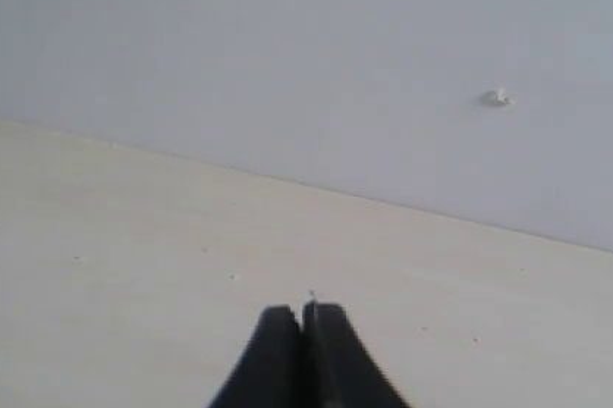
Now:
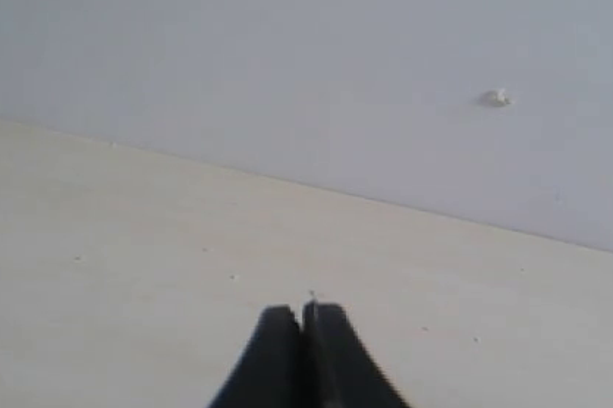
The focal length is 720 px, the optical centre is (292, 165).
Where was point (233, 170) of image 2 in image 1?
[233, 170]
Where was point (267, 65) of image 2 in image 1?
[267, 65]
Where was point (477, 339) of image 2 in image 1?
[476, 340]
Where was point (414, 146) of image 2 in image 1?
[413, 146]
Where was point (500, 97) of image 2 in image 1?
[500, 97]
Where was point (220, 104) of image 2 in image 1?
[220, 104]
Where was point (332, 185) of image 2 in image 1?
[331, 185]
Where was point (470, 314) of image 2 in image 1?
[469, 315]
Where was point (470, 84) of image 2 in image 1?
[469, 84]
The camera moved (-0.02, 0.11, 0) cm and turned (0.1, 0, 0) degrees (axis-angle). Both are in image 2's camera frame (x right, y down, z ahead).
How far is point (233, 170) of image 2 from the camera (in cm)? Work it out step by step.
Match in image 1: (233, 170)
Lens distortion: small
With the camera's turn undone = (233, 170) rotated by (-0.1, 0, 0) degrees = (233, 171)
Parallax in y = 171 − 170 = 1 px, too small to triangulate
Estimated depth ≈ 68.9 cm
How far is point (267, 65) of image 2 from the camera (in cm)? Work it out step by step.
Match in image 1: (267, 65)
Lens distortion: small
With the camera's turn undone = (267, 65) rotated by (-0.1, 0, 0) degrees = (267, 66)
Parallax in y = 66 − 65 = 1 px, too small to triangulate
Estimated depth ≈ 64.1 cm
